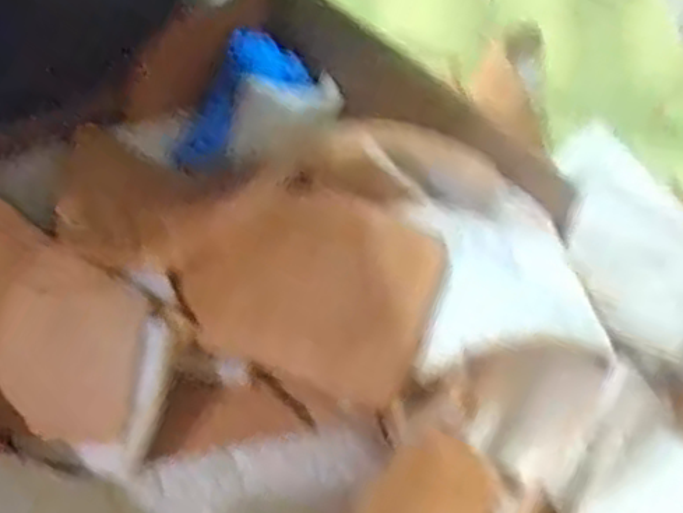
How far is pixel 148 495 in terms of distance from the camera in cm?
57.3

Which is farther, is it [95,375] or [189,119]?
[189,119]

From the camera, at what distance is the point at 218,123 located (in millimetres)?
747

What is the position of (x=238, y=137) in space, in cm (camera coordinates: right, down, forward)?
(-8.3, -9.5, 74.5)

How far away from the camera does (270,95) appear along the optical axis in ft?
2.405

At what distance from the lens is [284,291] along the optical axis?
61.2cm

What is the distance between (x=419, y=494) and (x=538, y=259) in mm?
183

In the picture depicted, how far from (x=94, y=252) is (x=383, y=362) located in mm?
225

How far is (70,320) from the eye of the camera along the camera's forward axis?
646 mm

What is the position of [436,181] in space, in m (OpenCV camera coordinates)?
(0.067, -0.053, 0.657)

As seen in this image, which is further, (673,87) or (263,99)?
(673,87)

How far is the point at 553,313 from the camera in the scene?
2.099ft

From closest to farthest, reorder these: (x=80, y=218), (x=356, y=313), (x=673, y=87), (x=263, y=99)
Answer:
(x=356, y=313)
(x=80, y=218)
(x=263, y=99)
(x=673, y=87)

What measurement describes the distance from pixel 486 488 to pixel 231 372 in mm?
189

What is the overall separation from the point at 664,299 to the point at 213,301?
30.5cm

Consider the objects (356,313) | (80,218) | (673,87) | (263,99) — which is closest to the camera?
(356,313)

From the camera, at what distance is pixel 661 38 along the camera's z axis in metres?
1.098

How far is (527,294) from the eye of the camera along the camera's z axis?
64.0cm

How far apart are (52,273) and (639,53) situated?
29.11 inches

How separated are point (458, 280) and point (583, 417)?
12.6 centimetres

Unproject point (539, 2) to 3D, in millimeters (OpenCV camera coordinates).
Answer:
(234, -300, 1113)

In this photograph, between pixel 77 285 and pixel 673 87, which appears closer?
pixel 77 285

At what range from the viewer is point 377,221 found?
0.602 metres
